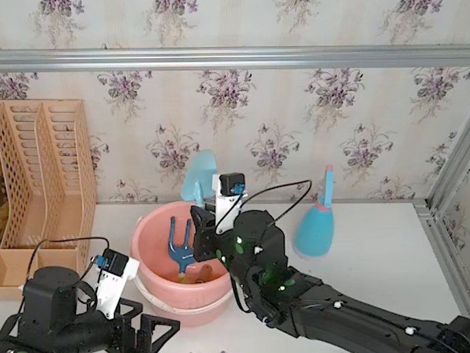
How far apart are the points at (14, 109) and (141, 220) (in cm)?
39.2
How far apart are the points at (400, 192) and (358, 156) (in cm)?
17.3
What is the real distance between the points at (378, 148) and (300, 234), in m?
0.293
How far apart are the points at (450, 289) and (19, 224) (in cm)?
96.1
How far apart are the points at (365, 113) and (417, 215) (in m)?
0.304
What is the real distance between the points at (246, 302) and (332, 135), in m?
0.616
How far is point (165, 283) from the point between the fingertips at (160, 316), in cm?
9.9
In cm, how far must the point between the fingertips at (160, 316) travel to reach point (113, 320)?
10.4
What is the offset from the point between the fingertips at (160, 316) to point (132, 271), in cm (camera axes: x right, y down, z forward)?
-3.7, -7.2, -6.7
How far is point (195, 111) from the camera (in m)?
1.093
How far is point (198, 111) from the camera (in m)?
1.094
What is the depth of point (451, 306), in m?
1.059
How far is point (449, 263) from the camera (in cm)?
114.9
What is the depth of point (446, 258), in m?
1.160
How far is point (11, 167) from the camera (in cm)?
109.4
